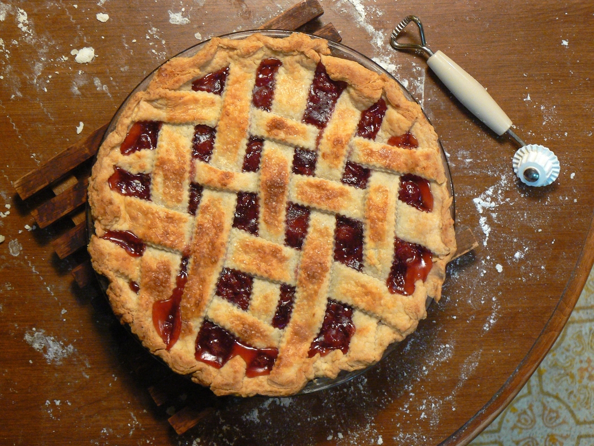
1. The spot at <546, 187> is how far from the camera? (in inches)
20.2 inches
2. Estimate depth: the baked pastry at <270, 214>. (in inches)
17.4 inches
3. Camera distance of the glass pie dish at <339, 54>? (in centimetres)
48.0 centimetres
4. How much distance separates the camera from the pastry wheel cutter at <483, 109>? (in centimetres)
49.8 centimetres
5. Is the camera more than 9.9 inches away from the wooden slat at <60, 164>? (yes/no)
yes
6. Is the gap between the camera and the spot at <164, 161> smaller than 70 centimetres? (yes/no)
yes
